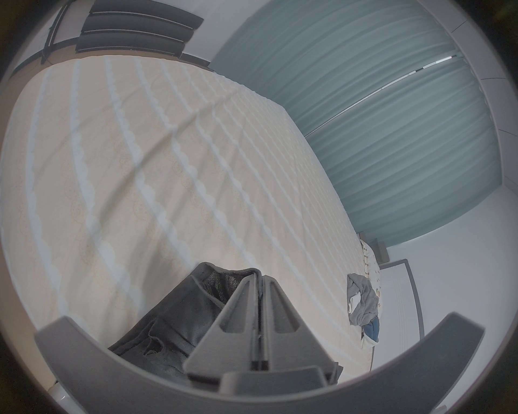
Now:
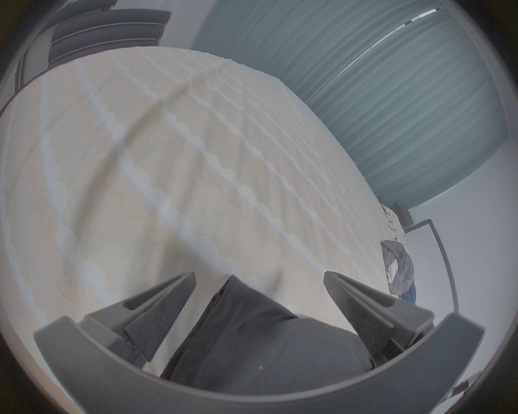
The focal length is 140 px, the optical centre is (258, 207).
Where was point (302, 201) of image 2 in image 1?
[267, 228]
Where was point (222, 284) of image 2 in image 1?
[188, 274]
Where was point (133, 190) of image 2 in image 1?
[143, 201]
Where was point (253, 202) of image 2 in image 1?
[224, 223]
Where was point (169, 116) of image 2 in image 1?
[175, 144]
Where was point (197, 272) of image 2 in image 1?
[174, 262]
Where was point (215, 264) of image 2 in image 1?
[187, 261]
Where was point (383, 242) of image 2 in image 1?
[349, 275]
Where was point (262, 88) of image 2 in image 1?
[263, 119]
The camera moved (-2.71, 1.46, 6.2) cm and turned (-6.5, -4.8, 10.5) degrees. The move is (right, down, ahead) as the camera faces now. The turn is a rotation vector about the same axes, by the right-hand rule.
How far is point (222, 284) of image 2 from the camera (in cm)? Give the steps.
In image 1: (188, 274)
Lens distortion: too large to triangulate
Estimated depth ≈ 10.5 cm
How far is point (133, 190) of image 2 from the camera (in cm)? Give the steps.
In image 1: (143, 201)
Lens distortion: too large to triangulate
Estimated depth ≈ 9.1 cm
